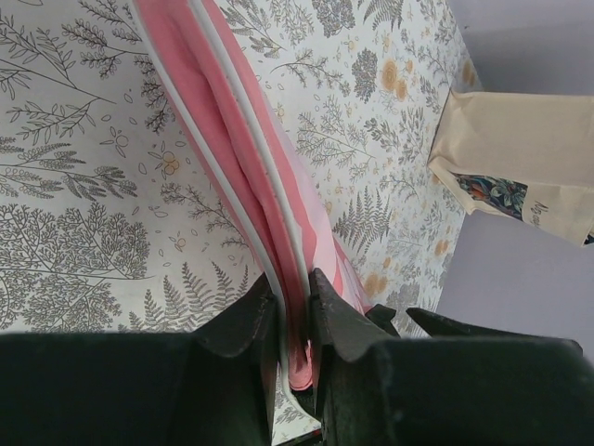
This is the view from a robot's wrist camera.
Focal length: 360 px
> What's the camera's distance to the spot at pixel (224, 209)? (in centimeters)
33.1 cm
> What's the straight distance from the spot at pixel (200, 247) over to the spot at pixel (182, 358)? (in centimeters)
29.5 cm
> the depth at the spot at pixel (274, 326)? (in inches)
4.0 in
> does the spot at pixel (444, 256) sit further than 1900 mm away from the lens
No
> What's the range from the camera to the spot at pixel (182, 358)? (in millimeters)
35 mm
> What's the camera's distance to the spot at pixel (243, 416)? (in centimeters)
6.1 cm
